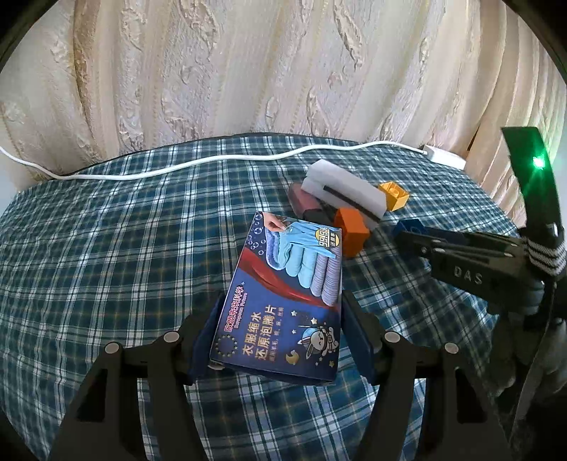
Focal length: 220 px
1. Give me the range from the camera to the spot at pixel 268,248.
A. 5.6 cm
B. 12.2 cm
B
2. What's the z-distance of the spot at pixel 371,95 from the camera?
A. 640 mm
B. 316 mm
B
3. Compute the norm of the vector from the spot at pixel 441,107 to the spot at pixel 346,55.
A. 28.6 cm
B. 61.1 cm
A
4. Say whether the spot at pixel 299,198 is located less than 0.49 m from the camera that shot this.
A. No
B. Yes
B
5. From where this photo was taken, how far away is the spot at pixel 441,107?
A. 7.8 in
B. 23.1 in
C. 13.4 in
C
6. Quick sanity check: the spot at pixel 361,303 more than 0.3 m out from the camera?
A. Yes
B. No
B
